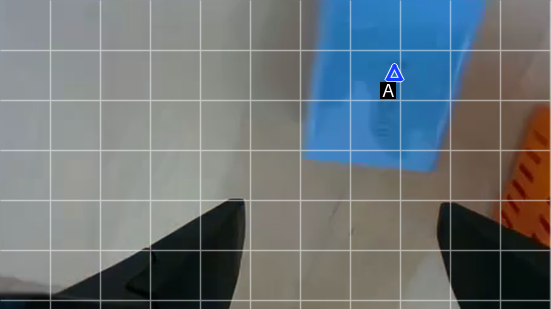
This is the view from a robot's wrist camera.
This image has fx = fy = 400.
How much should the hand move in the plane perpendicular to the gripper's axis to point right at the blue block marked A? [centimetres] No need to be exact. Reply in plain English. That's 2 cm to the right and 4 cm up.
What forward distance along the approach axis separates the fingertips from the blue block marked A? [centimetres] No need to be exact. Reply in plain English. That'd be 2 cm.
